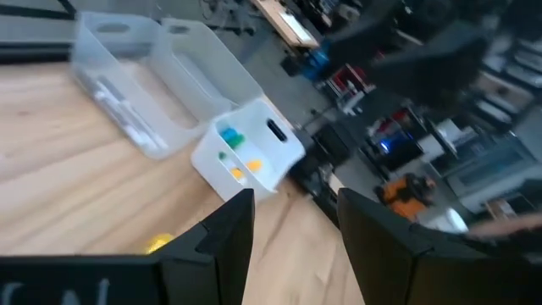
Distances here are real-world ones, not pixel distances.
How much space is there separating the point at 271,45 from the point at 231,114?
365.0 cm

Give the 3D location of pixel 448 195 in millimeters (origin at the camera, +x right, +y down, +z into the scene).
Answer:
(3064, 705, 4757)

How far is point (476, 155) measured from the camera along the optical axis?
15.204 ft

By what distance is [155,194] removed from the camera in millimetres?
352

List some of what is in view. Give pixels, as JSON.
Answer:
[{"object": "clear plastic bin", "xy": [145, 76]}, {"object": "white bin", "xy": [246, 157]}]

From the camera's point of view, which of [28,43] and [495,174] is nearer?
[28,43]

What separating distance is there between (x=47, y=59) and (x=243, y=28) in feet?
10.875

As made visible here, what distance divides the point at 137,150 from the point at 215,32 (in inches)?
109.32

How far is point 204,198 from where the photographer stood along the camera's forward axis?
405 mm

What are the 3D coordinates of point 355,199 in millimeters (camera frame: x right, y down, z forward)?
(27, 15, 91)

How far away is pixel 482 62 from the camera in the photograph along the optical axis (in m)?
0.179

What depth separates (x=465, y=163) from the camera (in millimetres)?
4731

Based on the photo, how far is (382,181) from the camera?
3.805m

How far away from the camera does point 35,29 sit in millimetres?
1374

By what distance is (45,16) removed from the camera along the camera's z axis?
4.804 feet

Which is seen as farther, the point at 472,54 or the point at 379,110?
the point at 379,110

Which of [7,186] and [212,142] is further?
[212,142]

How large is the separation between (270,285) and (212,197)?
153mm
